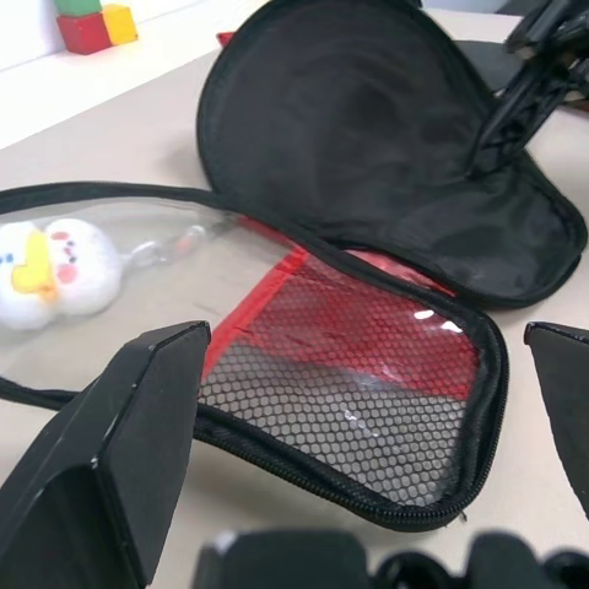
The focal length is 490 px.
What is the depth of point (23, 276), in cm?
23.0
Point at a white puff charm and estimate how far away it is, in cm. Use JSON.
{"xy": [37, 276], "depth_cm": 23.2}
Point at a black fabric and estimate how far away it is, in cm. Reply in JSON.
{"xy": [345, 109], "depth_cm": 33.3}
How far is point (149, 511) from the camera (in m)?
0.070
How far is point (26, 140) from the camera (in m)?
0.401
